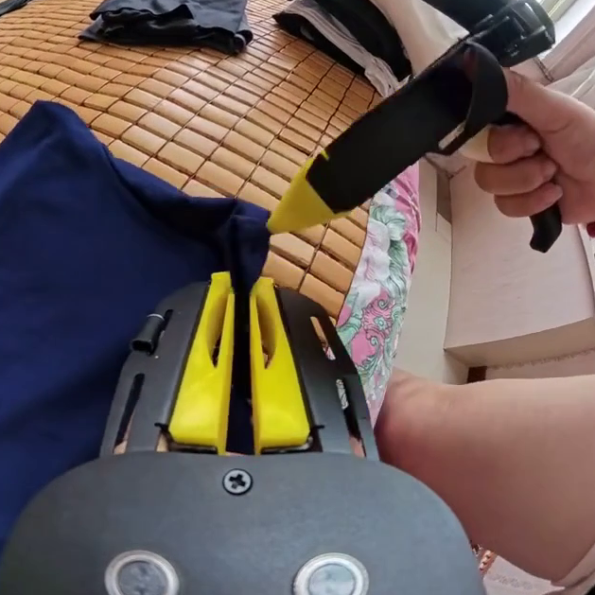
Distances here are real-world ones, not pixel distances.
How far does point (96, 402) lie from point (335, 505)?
0.580 feet

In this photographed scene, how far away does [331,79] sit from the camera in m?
0.361

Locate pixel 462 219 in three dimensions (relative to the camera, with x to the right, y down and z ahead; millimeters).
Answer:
(1037, -446, 1463)

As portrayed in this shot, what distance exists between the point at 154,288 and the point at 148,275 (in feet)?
0.034

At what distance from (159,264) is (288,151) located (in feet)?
0.647

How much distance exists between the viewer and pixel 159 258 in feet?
0.592

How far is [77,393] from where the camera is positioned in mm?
136

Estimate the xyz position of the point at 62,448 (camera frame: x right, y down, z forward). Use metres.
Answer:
(-0.156, 0.113, 0.121)

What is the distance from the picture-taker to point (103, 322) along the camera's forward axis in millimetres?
154

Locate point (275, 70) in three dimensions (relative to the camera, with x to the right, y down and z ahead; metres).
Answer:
(-0.018, -0.342, 0.313)

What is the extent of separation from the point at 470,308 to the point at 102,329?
1487 millimetres

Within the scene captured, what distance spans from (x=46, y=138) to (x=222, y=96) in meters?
0.212

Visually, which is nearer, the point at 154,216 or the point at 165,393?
the point at 165,393

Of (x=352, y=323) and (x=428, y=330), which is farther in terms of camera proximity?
(x=428, y=330)

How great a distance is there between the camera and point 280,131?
0.281m

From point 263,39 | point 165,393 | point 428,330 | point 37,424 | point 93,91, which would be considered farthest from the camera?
point 428,330

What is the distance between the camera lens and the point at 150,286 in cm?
17.4

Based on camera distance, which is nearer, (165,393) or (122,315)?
(165,393)

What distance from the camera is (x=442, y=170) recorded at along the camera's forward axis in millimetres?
1602

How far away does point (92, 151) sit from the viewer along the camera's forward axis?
0.163 meters

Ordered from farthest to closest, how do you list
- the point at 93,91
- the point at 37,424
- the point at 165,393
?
1. the point at 93,91
2. the point at 37,424
3. the point at 165,393

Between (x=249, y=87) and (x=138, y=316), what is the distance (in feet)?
1.053

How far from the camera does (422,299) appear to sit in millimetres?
1295
